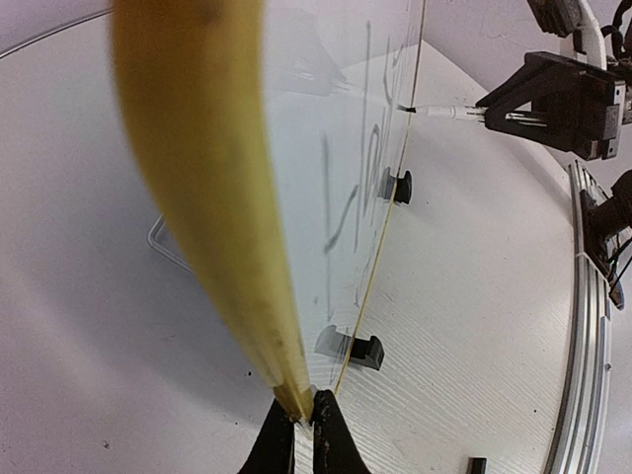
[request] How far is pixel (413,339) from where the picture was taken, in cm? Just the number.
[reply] 24.0
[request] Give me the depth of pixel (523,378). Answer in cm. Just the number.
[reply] 25.8
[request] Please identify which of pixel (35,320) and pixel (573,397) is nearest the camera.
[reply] pixel (35,320)
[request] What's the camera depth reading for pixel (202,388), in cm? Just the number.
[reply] 17.6
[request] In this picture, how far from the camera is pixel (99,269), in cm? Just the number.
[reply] 18.7
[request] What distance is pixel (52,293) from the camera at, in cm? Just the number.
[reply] 16.7
